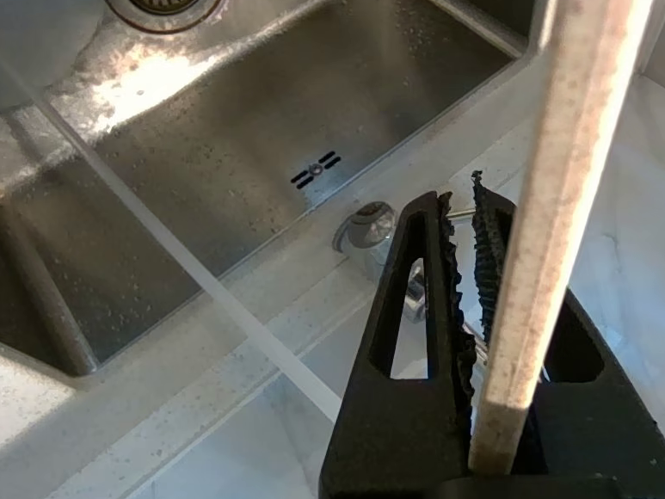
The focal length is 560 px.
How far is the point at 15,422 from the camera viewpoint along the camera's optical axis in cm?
42.0

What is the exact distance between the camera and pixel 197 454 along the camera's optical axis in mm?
512

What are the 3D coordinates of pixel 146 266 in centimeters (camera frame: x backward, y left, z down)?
(-48.8, 15.3, 1.3)

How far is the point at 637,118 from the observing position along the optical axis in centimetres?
59.3

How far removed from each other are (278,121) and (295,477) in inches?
12.64

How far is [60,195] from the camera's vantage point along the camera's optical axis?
0.51m

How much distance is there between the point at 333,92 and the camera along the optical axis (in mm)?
541

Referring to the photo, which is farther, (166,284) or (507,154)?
(507,154)

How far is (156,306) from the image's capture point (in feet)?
1.56

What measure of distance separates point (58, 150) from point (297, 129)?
0.673 feet

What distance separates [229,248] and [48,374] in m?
0.15

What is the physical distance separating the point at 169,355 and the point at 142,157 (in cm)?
18.0

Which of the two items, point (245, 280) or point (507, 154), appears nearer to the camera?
point (245, 280)

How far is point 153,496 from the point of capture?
19.83 inches

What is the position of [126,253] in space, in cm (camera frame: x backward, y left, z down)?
(-49.2, 17.1, 0.3)

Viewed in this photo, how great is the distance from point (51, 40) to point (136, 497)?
1.244 ft

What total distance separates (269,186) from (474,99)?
0.21 meters

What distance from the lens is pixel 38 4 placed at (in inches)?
16.81

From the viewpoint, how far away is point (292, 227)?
48.4 cm

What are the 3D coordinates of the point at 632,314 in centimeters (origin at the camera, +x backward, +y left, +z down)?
(-50.1, -28.7, 6.3)

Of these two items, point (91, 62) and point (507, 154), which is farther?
point (507, 154)
